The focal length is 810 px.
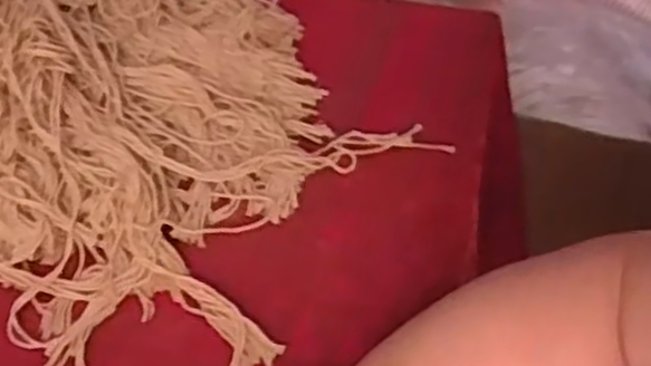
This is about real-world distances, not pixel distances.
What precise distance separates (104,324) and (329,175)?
160 millimetres

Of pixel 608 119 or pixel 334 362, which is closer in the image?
pixel 334 362

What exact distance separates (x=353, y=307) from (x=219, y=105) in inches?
6.49

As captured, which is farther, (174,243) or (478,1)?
(478,1)

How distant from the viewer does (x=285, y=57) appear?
1.829ft

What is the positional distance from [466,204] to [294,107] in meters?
0.13

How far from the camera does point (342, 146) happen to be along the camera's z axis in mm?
511

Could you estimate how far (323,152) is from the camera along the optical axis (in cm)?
50.9

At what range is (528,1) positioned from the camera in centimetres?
92.8

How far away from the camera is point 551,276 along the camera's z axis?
1.217ft

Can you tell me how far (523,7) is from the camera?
0.93 meters

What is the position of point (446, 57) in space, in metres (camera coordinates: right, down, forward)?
(0.092, -0.096, 0.615)

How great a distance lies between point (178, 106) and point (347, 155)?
0.368 feet

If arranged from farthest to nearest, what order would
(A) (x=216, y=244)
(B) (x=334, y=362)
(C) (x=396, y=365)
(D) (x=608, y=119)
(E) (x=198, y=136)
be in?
(D) (x=608, y=119)
(E) (x=198, y=136)
(A) (x=216, y=244)
(B) (x=334, y=362)
(C) (x=396, y=365)

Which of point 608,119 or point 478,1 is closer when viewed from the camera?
point 608,119

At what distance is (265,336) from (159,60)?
214mm

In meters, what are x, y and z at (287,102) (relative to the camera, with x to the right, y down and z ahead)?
(-0.025, -0.054, 0.537)

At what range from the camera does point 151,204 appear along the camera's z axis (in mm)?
456

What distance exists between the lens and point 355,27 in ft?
2.04

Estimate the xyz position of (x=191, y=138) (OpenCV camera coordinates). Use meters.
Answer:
(-0.083, -0.027, 0.502)

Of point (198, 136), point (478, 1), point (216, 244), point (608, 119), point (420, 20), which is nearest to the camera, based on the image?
point (216, 244)

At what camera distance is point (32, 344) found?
1.353 feet

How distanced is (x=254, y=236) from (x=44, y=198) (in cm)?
11.9
